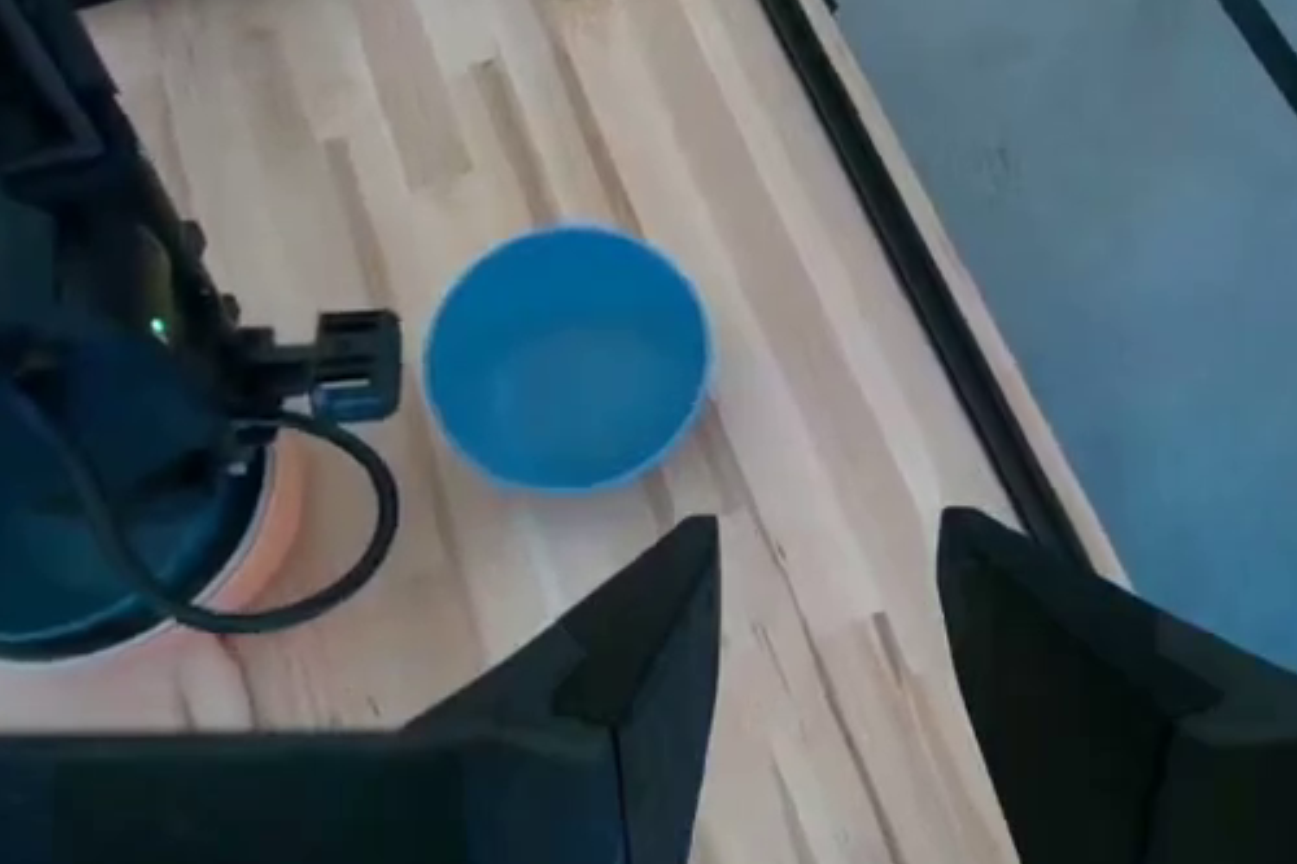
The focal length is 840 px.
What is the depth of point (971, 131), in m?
1.524
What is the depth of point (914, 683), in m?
0.468
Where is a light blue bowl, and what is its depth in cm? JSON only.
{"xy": [569, 359], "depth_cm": 50.6}
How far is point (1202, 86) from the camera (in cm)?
158.2
